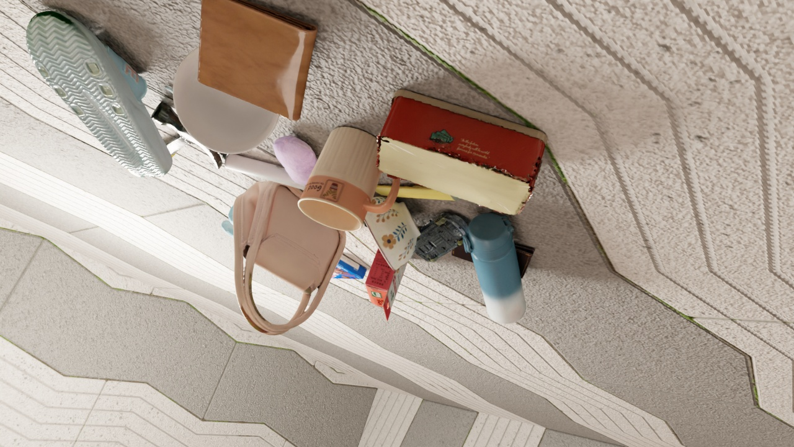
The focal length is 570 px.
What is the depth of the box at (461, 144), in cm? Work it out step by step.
Edge pixels: (383, 125), (537, 177)
Physical size: about 17.3 cm
Size in the image = sqrt((537 - 383)^2 + (177 - 125)^2) = 163 px
Distance from the camera = focal length * physical size / size in the image = 570 * 17.3 / 163 = 60.5 cm
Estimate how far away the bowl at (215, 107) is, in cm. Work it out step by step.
Edge pixels: (178, 66), (266, 138)
Physical size: about 12.7 cm
Size in the image = sqrt((266 - 178)^2 + (138 - 66)^2) = 114 px
Distance from the camera = focal length * physical size / size in the image = 570 * 12.7 / 114 = 63.5 cm
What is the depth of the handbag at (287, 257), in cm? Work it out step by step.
Edge pixels: (277, 183), (277, 335)
Physical size: about 24.6 cm
Size in the image = 335 - 183 = 152 px
Distance from the camera = focal length * physical size / size in the image = 570 * 24.6 / 152 = 92.2 cm
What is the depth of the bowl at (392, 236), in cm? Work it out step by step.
Edge pixels: (368, 212), (398, 269)
Physical size: about 9.4 cm
Size in the image = sqrt((398 - 368)^2 + (269 - 212)^2) = 64 px
Distance from the camera = focal length * physical size / size in the image = 570 * 9.4 / 64 = 83.7 cm
